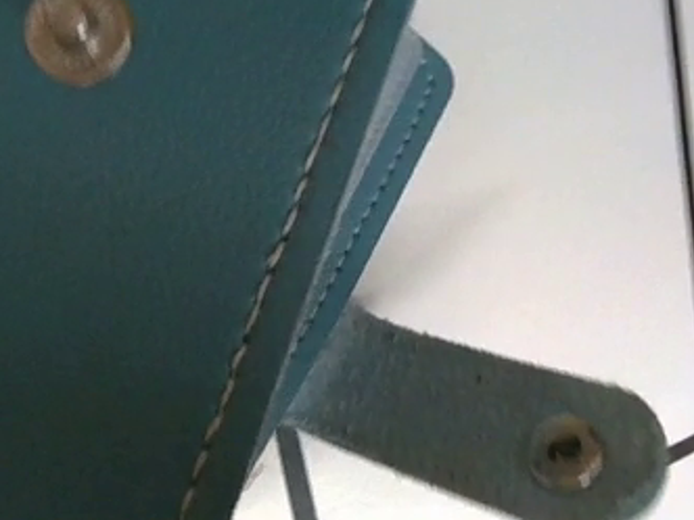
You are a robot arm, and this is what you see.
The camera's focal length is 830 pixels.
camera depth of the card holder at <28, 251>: 6.6 centimetres
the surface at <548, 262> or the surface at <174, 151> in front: The surface at <174, 151>
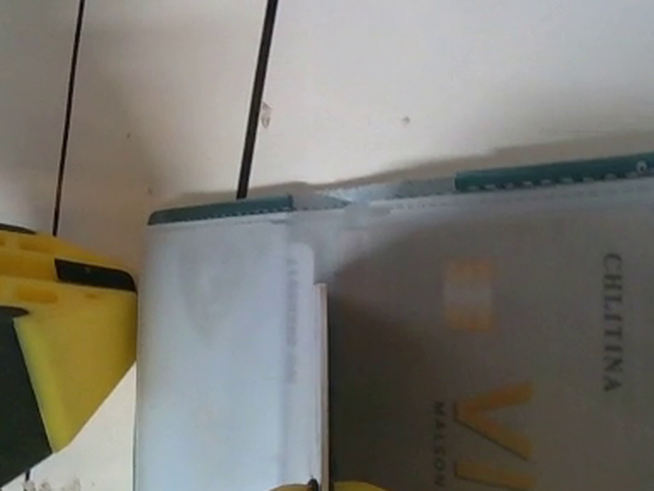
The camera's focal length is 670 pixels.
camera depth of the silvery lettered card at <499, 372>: 10.7 centimetres
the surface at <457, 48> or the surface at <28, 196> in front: The surface at <457, 48>
